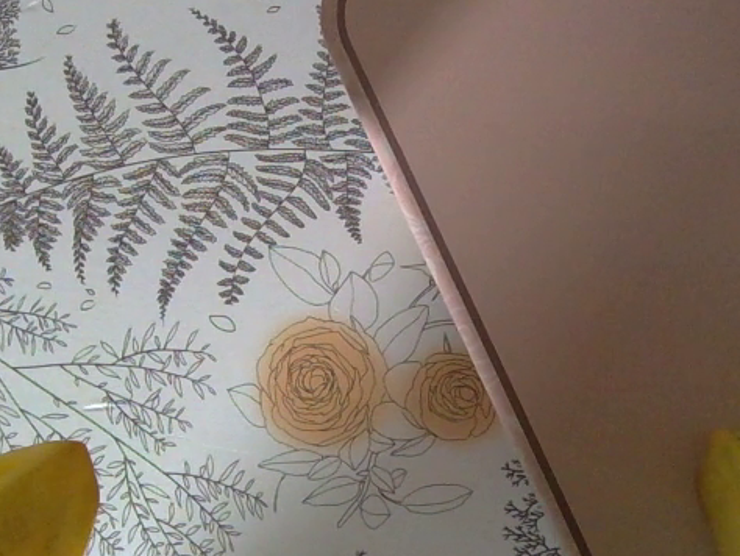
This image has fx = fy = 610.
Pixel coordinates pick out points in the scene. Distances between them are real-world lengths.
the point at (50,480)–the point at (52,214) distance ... 142 mm
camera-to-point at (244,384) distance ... 193 mm
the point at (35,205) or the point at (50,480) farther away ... The point at (35,205)
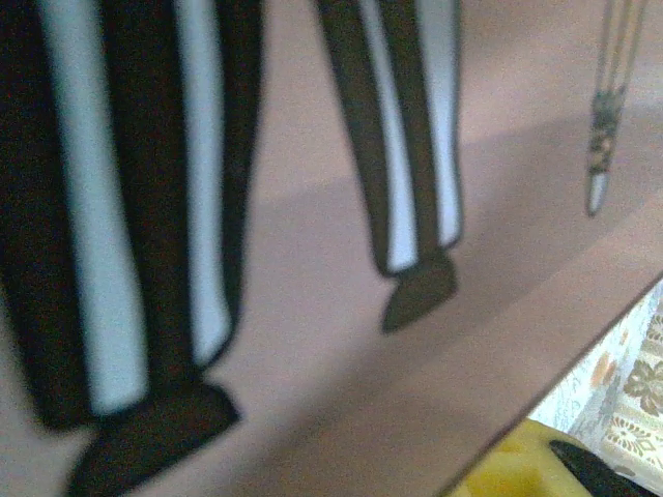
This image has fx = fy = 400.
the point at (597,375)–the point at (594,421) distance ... 78 mm
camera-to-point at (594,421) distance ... 423 mm
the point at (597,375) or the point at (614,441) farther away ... The point at (614,441)
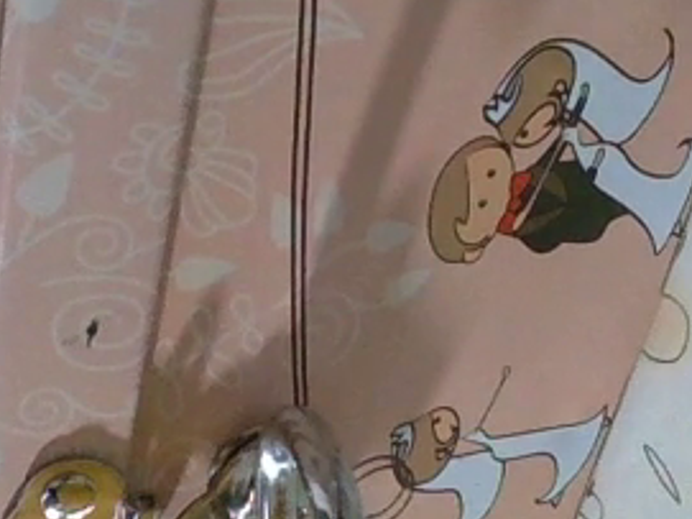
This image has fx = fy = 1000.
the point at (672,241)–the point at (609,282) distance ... 11 mm
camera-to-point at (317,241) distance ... 93 mm
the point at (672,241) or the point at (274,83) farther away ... The point at (672,241)
